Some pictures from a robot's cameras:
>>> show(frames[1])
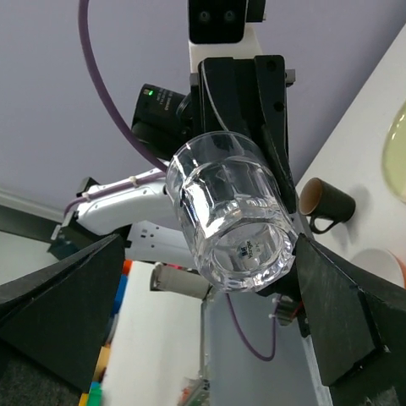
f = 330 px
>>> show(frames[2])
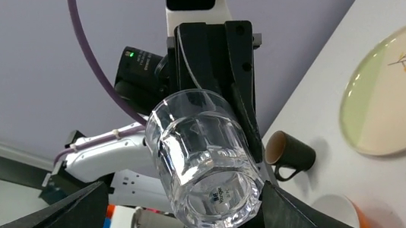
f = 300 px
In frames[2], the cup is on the right.
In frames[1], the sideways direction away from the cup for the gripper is left.
